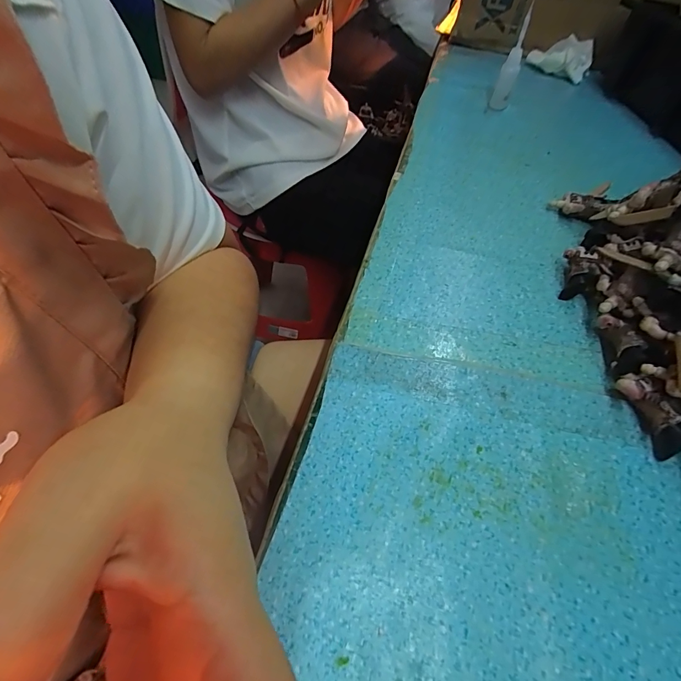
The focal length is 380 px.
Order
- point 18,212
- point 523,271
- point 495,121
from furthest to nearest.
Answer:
point 495,121 → point 523,271 → point 18,212

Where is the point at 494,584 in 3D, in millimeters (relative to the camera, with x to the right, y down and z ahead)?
(72, 114, 177)

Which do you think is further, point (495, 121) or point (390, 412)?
point (495, 121)

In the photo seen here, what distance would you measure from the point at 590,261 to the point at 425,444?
20.9 centimetres

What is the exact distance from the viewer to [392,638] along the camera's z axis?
0.163m

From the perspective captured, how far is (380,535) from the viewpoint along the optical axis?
18.6 cm

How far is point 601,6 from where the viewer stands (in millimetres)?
566

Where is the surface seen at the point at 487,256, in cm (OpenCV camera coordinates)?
(12.8, -7.3, 32.6)

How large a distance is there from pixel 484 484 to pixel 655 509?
91 millimetres

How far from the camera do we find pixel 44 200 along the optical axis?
147mm

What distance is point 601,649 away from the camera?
0.163 metres

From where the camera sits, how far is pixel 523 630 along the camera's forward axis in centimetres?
16.7

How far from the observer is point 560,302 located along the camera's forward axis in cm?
29.4

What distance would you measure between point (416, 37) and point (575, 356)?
1482 millimetres

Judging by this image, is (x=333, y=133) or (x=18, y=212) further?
(x=333, y=133)

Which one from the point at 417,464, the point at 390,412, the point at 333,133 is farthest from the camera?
the point at 333,133

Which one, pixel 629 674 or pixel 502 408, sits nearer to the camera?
pixel 629 674

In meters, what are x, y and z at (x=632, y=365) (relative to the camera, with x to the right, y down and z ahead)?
(0.186, 0.016, 0.240)

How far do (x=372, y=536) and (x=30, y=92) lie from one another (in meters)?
0.221

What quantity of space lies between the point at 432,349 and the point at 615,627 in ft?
0.538

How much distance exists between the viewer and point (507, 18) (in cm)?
61.1

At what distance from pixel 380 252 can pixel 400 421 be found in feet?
0.521

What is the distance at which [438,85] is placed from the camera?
1.837 feet
